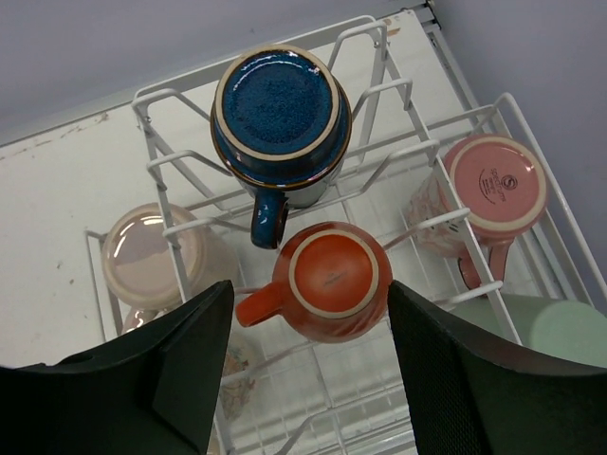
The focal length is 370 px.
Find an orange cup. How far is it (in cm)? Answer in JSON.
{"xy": [332, 277], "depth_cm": 15.7}
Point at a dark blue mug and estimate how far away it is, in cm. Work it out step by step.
Pixel: (281, 116)
Edges: (224, 165), (351, 114)
Span in the image = sqrt((351 - 224)**2 + (165 - 114)**2) = 137 px
Real span ~ 6.0 cm
Distance = focal length * real span / span in the image = 370 * 6.0 / 137 = 16.2 cm
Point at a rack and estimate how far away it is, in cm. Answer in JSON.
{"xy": [319, 403], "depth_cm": 40.6}
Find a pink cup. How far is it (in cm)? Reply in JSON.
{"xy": [498, 177], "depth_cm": 28.9}
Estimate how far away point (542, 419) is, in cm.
5.3
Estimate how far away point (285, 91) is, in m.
0.149
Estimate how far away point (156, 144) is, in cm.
23.9
